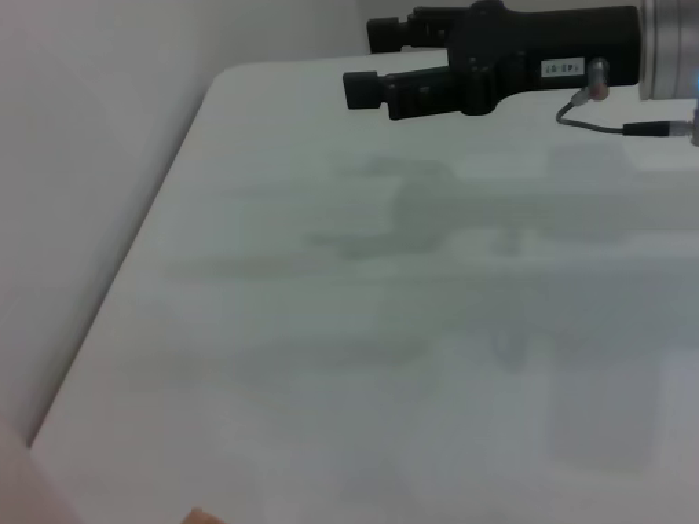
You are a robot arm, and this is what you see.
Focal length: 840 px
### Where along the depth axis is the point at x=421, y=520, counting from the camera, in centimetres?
43.7 centimetres

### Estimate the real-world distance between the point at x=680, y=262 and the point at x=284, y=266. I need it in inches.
10.4 inches

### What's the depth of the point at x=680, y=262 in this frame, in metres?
0.537 metres

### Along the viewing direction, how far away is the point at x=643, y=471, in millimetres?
438 millimetres

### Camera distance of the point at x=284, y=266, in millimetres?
589 millimetres

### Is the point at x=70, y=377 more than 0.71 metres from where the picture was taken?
no

